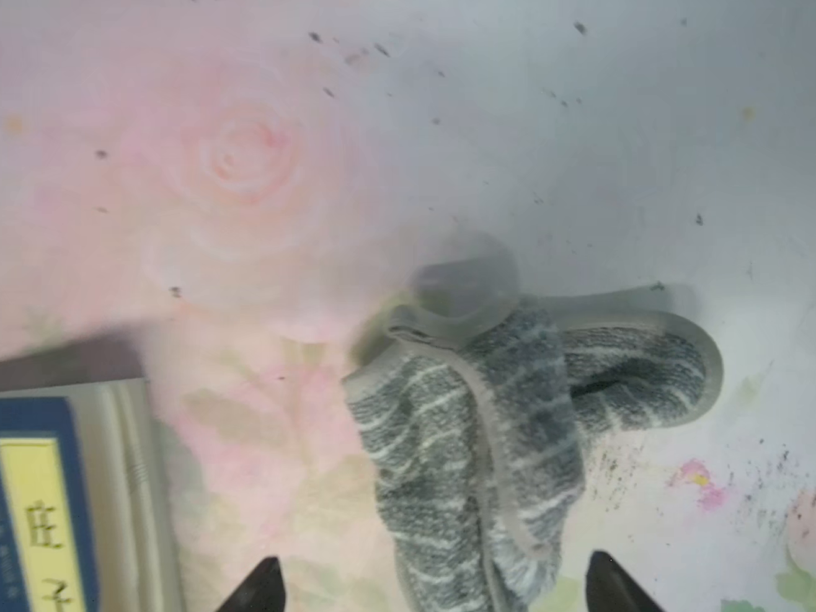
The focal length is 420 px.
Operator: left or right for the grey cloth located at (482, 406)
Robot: right
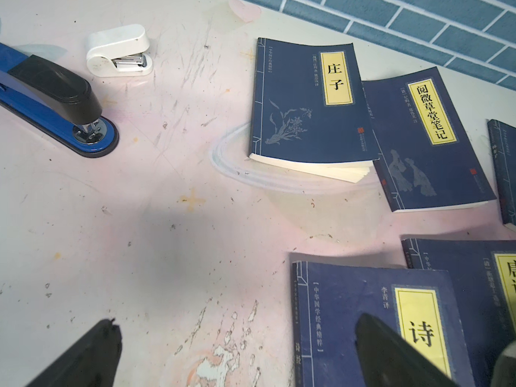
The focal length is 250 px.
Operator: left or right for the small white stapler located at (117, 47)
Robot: left
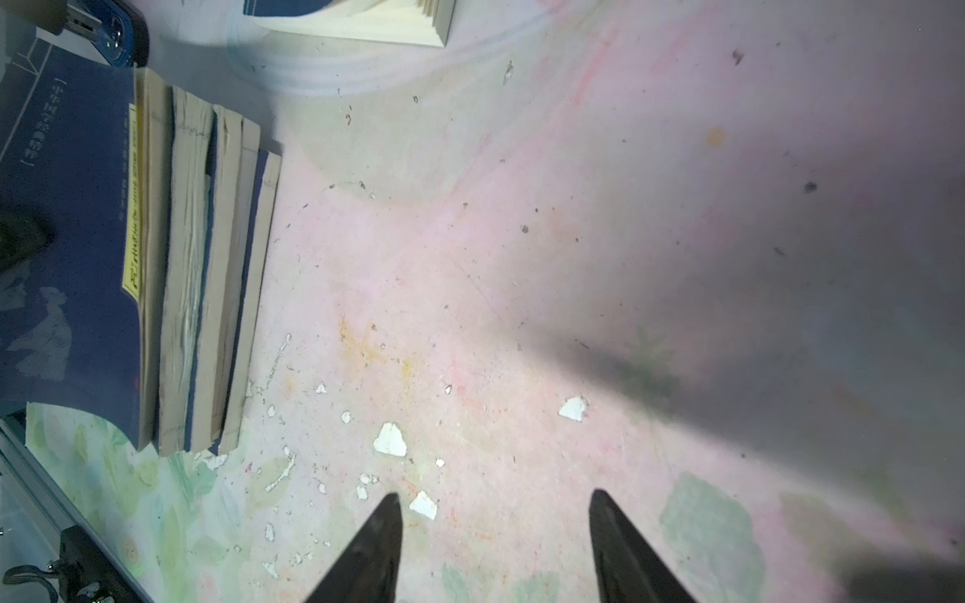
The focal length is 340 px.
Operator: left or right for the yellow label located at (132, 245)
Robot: left
